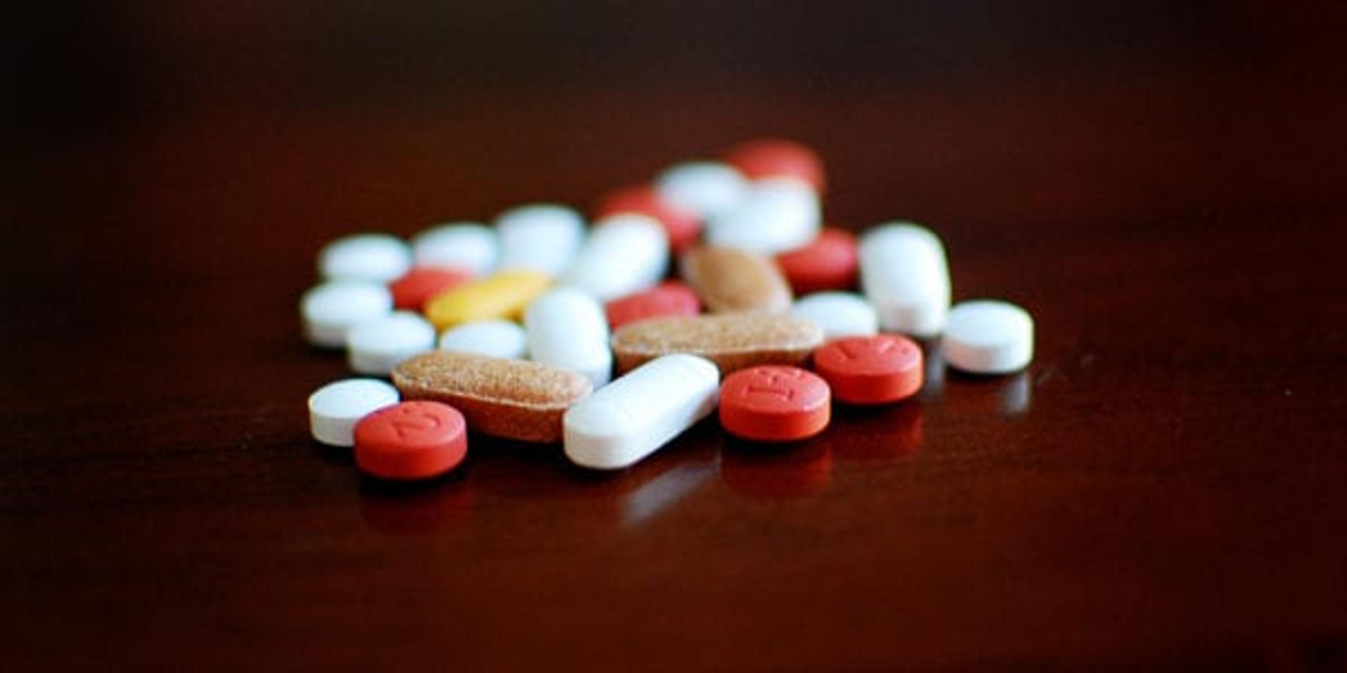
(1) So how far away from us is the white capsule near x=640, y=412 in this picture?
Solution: 8.4 inches.
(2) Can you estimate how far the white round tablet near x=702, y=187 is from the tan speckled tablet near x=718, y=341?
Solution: 2.5 inches.
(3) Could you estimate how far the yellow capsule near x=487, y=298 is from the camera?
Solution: 9.7 inches.
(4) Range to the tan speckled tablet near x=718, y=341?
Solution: 9.0 inches.
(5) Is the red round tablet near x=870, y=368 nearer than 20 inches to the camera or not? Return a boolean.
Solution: True
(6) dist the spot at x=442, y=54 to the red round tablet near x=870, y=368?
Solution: 5.8 inches.
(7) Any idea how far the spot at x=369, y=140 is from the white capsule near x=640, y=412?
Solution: 4.6 inches.
